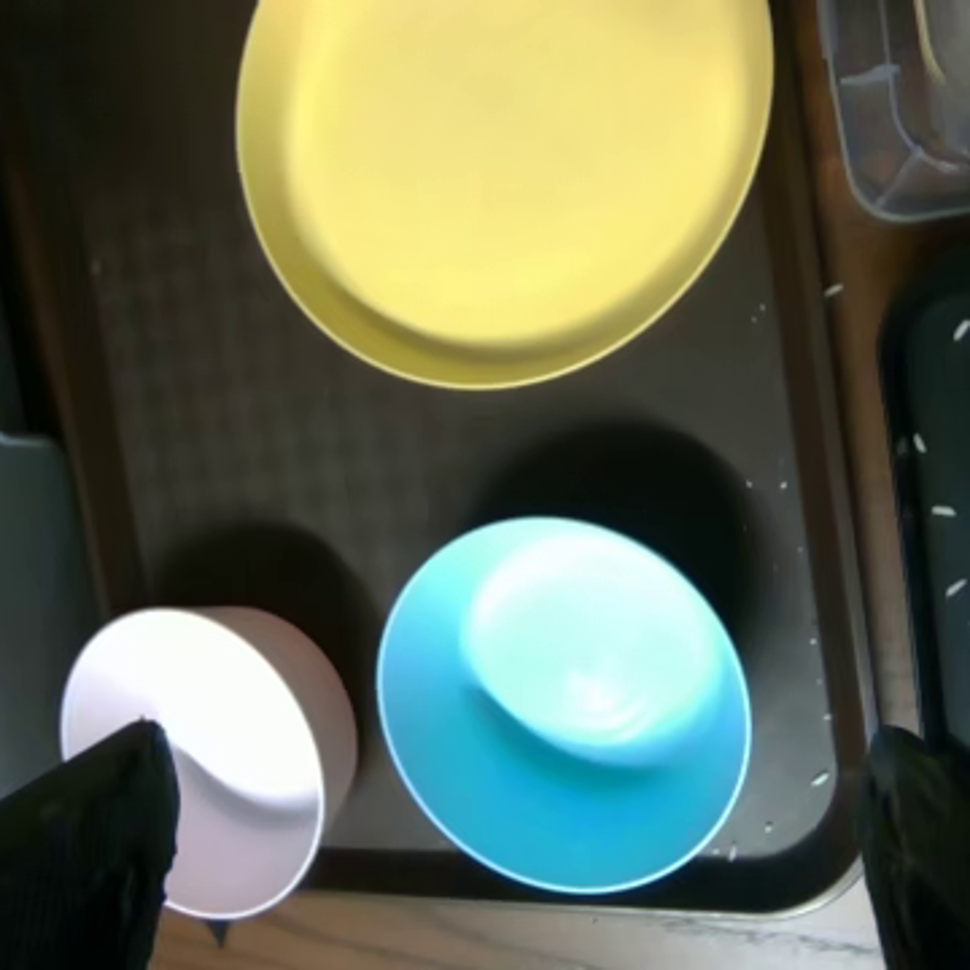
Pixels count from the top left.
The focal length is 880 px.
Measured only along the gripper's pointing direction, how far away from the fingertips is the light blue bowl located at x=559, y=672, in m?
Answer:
about 0.186 metres
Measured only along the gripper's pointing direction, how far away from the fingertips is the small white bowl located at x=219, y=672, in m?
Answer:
about 0.216 metres
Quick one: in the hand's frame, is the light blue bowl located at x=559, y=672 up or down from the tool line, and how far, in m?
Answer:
down by 0.122 metres
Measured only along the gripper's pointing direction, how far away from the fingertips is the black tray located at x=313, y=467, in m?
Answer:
about 0.241 metres
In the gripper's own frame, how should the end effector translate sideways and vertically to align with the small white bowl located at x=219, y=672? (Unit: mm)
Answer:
left by 117 millimetres and down by 145 millimetres
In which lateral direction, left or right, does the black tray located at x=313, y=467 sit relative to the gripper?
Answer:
left
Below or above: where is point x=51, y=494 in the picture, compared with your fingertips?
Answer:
above
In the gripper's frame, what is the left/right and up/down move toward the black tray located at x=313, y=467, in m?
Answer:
left by 0.077 metres and down by 0.066 metres
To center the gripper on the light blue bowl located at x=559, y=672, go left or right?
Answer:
right
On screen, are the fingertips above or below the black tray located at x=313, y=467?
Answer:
below
